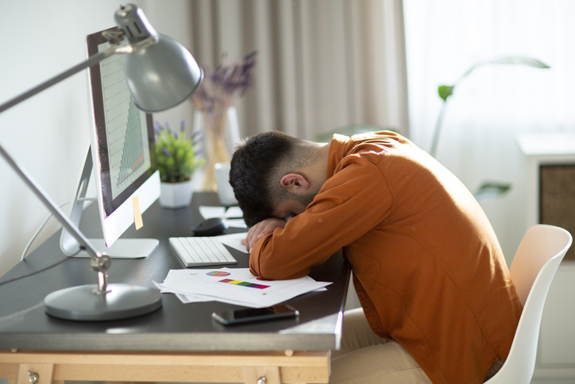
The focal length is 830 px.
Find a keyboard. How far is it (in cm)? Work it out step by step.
Location: (201, 251)
Opposite edges: (170, 245), (237, 261)
Span in the image = √((237 − 170)² + (261 − 245)²) = 69 px
Actual span ≈ 14.7 cm
Distance = focal length × actual span / span in the image = 830 × 14.7 / 69 = 176.8 cm
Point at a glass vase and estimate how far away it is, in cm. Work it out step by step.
Location: (218, 141)
Opposite edges: (210, 190), (227, 108)
Span in the image = √((227 − 210)² + (190 − 108)²) = 84 px
Actual span ≈ 28.0 cm
Distance = focal length × actual span / span in the image = 830 × 28.0 / 84 = 276.7 cm
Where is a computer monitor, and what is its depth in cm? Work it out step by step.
Location: (116, 160)
Opposite edges: (111, 29), (119, 256)
Span in the image = √((119 − 111)² + (256 − 29)²) = 227 px
Actual span ≈ 46.4 cm
Distance = focal length × actual span / span in the image = 830 × 46.4 / 227 = 169.7 cm
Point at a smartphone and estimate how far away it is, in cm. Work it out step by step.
Location: (256, 315)
Opposite edges: (214, 318), (298, 311)
Span in the image = √((298 − 214)² + (318 − 311)²) = 84 px
Actual span ≈ 14.3 cm
Distance = focal length × actual span / span in the image = 830 × 14.3 / 84 = 141.3 cm
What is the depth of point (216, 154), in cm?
279.0
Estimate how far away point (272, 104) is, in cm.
308.5
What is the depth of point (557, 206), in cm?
248.0
